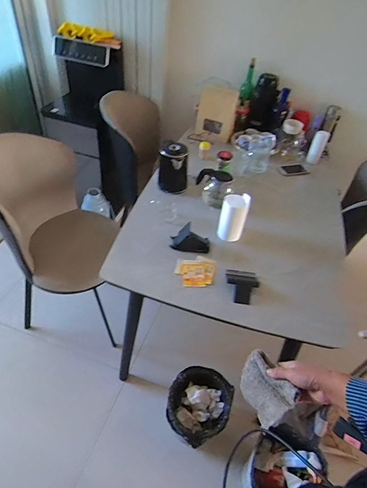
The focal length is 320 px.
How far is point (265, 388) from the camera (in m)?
0.615
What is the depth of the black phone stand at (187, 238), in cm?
106.5
